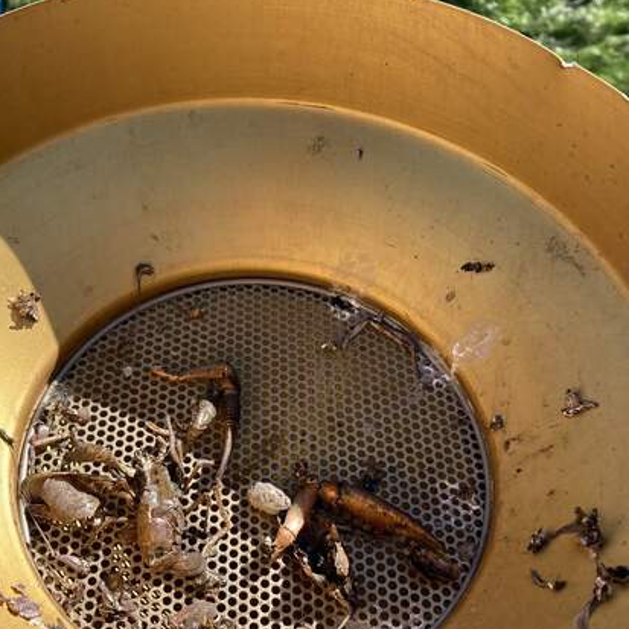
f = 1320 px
Sanity check: how long is the brown exoskeleton piece at (390, 527) really in m? Answer: 0.040
How far off is the brown exoskeleton piece at (390, 527) from the round mesh filter at (277, 431) in m? Answer: 0.040
